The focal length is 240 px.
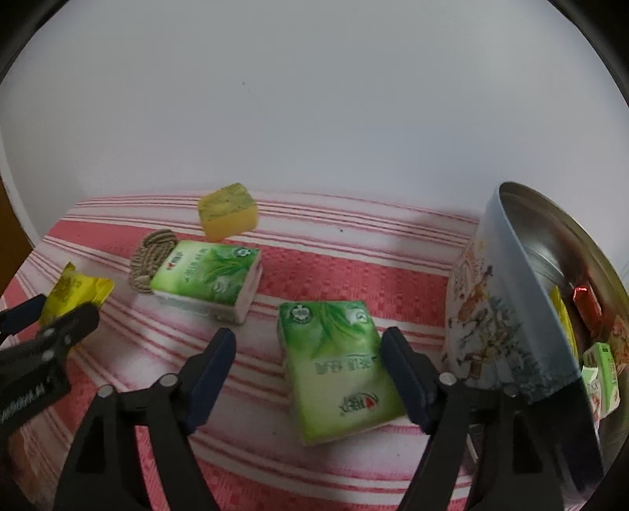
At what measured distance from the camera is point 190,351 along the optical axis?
0.133 meters

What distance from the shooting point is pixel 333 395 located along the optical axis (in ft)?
0.300

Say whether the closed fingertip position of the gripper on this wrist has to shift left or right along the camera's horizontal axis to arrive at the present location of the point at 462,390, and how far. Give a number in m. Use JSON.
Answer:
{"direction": "right", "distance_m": 0.052}

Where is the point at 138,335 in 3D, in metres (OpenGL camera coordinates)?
(-0.127, -0.044, -0.137)

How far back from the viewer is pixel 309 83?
19.9cm

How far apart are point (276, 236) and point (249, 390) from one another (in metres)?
0.139

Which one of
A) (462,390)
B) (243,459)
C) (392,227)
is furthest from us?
(392,227)

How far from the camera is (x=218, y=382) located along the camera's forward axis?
8.4 cm

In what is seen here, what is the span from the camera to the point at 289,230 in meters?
0.222

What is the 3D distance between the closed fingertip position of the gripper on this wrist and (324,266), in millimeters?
73

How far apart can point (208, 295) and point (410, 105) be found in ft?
0.877

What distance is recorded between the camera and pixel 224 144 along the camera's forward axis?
26.7 centimetres

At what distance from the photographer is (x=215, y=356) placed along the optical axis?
87 millimetres

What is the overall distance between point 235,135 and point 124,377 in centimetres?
28.9

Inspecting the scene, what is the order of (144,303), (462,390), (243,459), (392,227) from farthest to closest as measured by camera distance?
(392,227) → (144,303) → (243,459) → (462,390)

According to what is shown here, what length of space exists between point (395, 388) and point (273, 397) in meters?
0.064

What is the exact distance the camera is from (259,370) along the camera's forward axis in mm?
127

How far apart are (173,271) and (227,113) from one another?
220mm

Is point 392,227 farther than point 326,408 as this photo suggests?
Yes

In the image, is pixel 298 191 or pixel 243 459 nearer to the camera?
pixel 243 459

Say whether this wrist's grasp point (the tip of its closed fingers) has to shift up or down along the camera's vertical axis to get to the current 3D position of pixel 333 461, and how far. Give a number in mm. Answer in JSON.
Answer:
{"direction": "down", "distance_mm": 55}

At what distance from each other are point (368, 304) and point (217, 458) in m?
0.136

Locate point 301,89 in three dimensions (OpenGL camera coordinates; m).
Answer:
(-0.012, 0.208, -0.206)

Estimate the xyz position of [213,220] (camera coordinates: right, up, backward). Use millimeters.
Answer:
(-88, 50, -198)

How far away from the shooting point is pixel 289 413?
109mm

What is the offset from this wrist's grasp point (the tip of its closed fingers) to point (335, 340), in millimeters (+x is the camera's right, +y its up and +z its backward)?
(10, 6, 20)

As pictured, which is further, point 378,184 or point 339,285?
point 378,184
